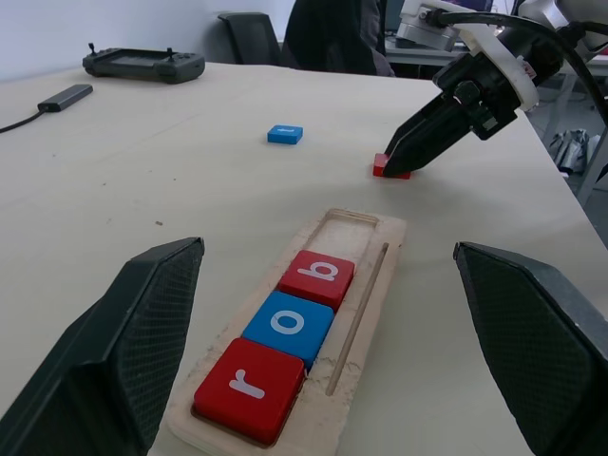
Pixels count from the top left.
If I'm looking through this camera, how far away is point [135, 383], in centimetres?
6.2 centimetres
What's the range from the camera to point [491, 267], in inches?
3.3 inches
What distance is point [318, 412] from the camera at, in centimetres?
12.1 centimetres
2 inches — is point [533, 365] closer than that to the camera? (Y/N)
N
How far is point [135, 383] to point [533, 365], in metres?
0.071 metres
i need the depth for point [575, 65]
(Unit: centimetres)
22.3 centimetres
